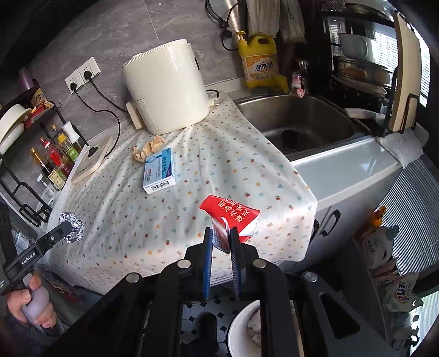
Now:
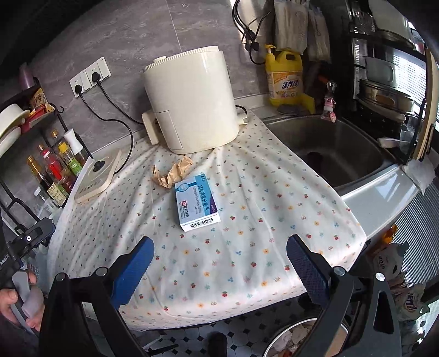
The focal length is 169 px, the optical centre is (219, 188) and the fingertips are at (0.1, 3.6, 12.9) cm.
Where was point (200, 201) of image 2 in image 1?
[160, 168]
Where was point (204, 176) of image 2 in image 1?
[170, 149]
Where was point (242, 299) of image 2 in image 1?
[182, 248]
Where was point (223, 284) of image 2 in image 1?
[167, 234]
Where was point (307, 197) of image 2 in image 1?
[254, 162]
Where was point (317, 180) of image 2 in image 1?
[267, 147]
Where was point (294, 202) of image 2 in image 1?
[240, 166]
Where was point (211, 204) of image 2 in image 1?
[168, 170]
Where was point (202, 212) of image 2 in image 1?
[160, 177]
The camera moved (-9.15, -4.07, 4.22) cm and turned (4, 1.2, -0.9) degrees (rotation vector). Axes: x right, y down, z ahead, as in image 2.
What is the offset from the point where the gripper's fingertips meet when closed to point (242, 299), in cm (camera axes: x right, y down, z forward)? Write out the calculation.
In image 1: (182, 248)
Lens distortion: too large to triangulate
Estimated depth ≈ 18.5 cm
Right of the camera ≈ 3.1 cm
Down from the camera ≈ 14.6 cm
From the fingertips = (right, down, depth) − fingertips = (3.1, 14.6, 18.5) − (0.1, 3.6, 12.9) = (3.0, 11.0, 5.6) cm
Between the fingers? no
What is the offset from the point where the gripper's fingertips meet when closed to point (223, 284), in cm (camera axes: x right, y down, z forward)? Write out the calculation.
In image 1: (167, 234)
Lens distortion: large, but it mostly cancels out here
Without the rotation = (167, 234) rotated by (-4, -1.2, 0.9) degrees = (161, 246)
Parallax in x = 161 − 223 = -62 px
Pixels from centre = 161 − 219 = -58 px
Depth = (focal length × move right − pixels from centre × move ahead) ÷ parallax = (169 × (-9.15) − (-58) × 4.22) ÷ (-62) = (-1546.35 − (-244.76)) ÷ (-62) = -1301.59 ÷ (-62) = 21.0 cm
Right of the camera ≈ 0.6 cm
Down from the camera ≈ 13.5 cm
From the fingertips = (right, down, depth) − fingertips = (0.6, 13.5, 21.0) − (0.1, 3.6, 12.9) = (0.5, 9.9, 8.1) cm
Between the fingers? no
